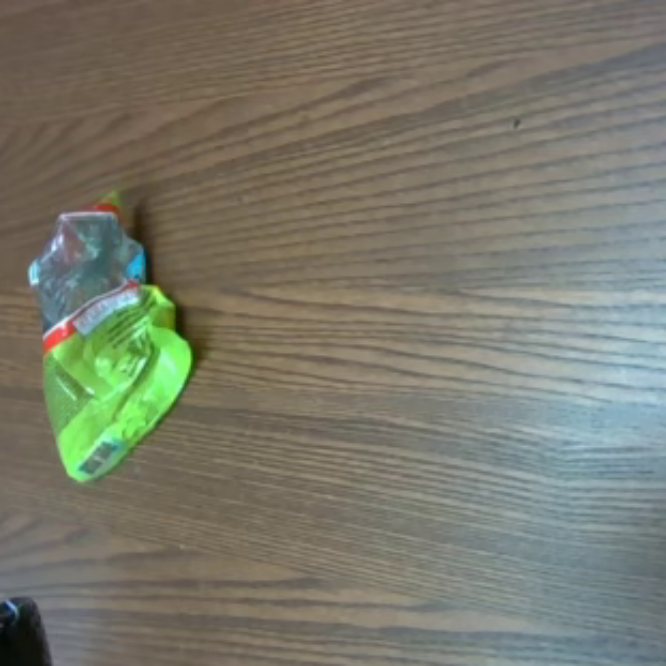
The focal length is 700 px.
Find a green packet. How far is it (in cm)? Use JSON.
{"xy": [116, 352], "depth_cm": 40.9}
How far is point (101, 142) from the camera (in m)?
0.480
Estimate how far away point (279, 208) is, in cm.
41.5
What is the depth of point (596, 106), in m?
0.339
